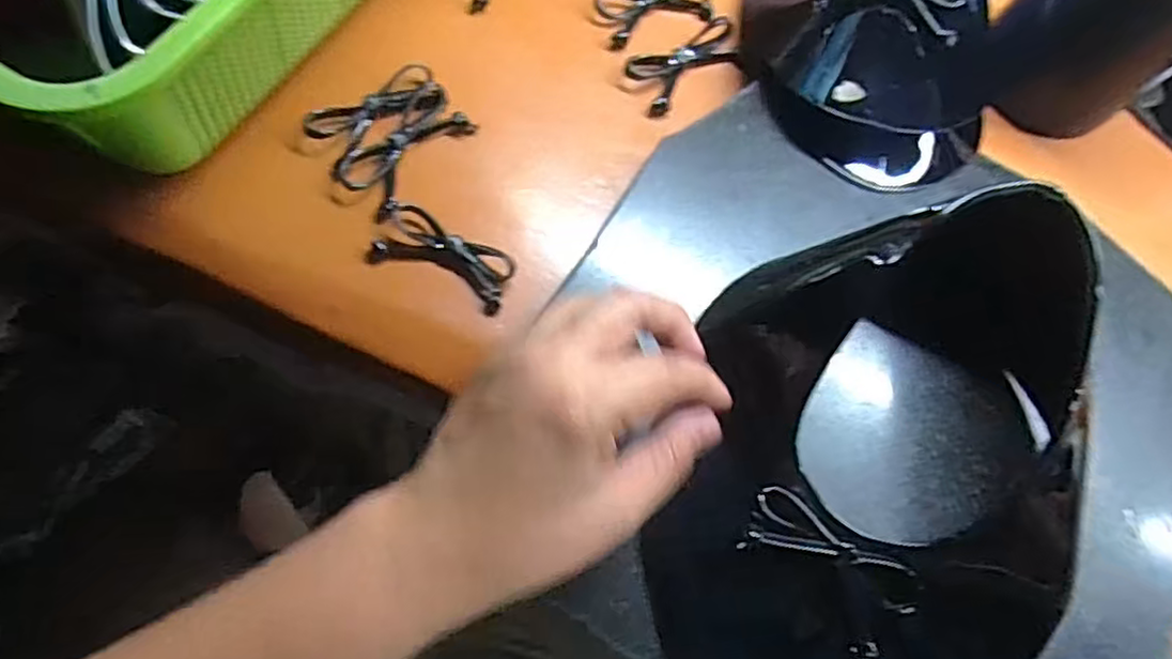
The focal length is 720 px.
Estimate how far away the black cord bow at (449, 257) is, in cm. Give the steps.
Endpoints: (380, 222), (510, 280)
Physical size ≈ 7.4 cm
Size in the image = √((510 - 380)² + (280 - 222)²) = 142 px
Depth = focal length × physical size / size in the image = 720 × 7.4 / 142 = 37.5 cm
